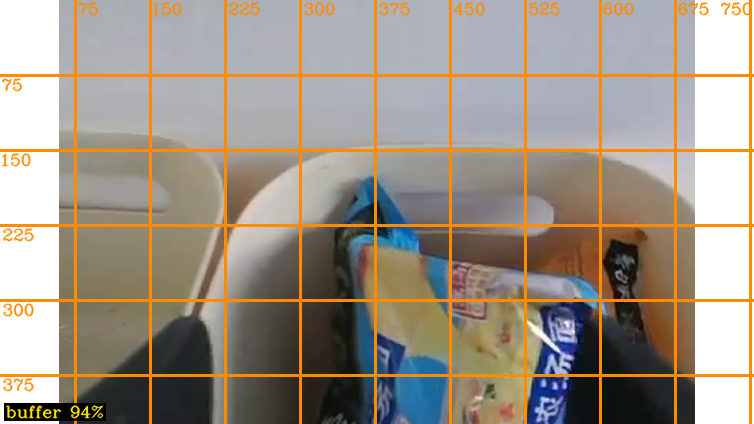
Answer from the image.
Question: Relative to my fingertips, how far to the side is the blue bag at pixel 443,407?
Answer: Right by 1.5 cm.

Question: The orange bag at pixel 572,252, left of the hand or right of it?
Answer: Right.

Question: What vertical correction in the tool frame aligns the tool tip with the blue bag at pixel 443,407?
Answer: Down by 6.7 cm.

